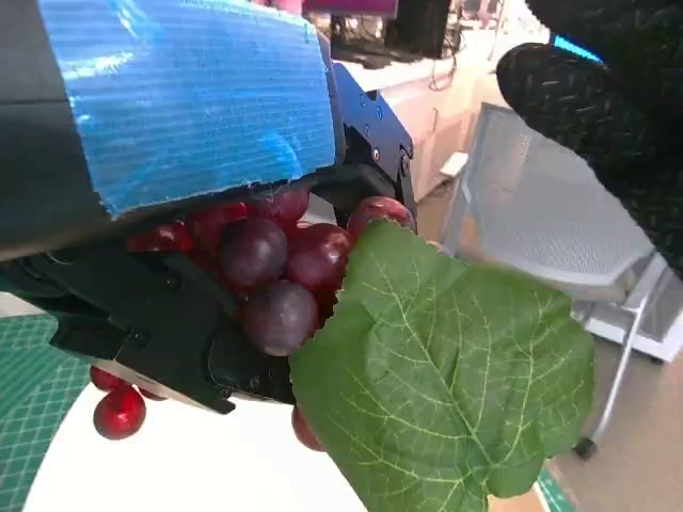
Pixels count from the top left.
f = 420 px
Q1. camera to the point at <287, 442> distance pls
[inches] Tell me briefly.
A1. Estimated at 11 inches.

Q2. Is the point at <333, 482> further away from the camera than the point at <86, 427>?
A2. yes

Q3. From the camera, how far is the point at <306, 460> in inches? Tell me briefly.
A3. Estimated at 10 inches.

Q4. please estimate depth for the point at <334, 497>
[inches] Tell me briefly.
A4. 10 inches or so.

